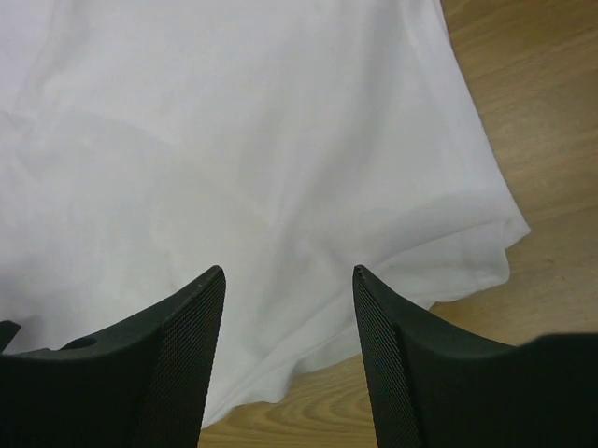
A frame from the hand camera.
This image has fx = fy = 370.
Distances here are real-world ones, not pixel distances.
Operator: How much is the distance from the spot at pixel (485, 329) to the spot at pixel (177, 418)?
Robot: About 18.4 cm.
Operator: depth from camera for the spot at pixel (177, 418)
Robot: About 9.3 cm.
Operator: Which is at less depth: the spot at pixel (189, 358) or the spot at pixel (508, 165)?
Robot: The spot at pixel (189, 358).
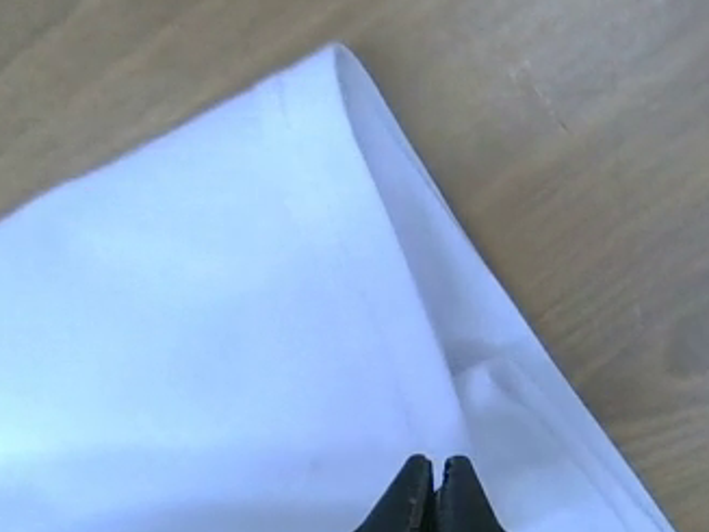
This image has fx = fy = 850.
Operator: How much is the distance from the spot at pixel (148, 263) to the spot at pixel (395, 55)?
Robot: About 6.8 cm.
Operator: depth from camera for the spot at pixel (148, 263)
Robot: About 19.1 cm.
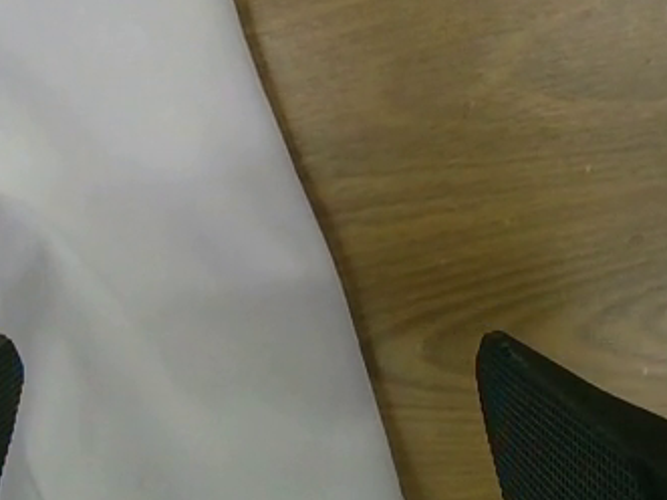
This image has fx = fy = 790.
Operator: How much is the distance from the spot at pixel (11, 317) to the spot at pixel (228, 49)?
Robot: About 10.4 cm.
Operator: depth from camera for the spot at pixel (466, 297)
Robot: About 21.1 cm.
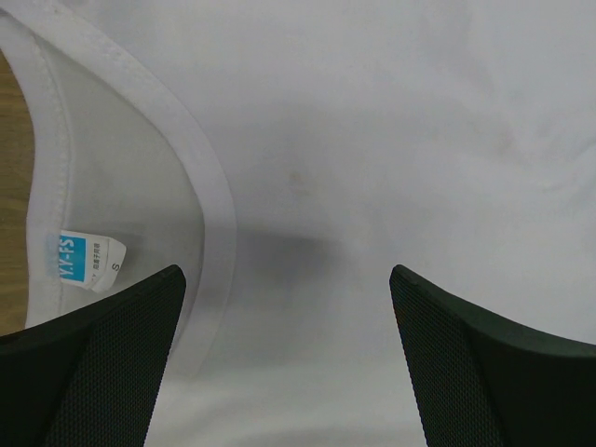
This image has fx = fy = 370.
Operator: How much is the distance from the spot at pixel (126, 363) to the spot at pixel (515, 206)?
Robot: About 19.7 cm.
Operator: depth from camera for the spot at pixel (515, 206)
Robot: About 19.6 cm.
